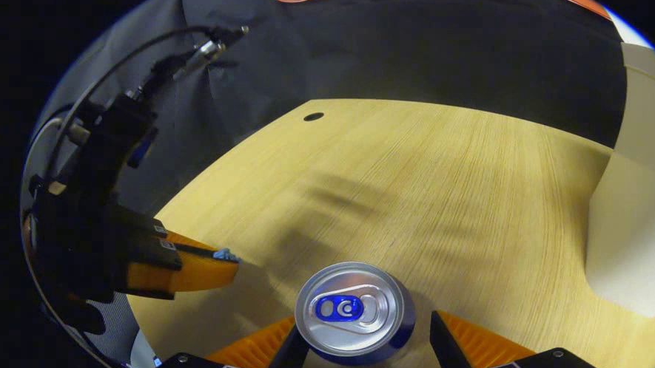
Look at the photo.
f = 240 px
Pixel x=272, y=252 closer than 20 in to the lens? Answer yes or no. yes
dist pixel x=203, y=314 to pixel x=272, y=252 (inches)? ~5.6 in
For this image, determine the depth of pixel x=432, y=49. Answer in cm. ~37.4 cm
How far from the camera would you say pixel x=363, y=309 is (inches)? ~4.2 in
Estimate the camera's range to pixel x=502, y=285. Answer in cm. ~16.0 cm
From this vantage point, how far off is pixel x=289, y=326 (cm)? ~12.0 cm
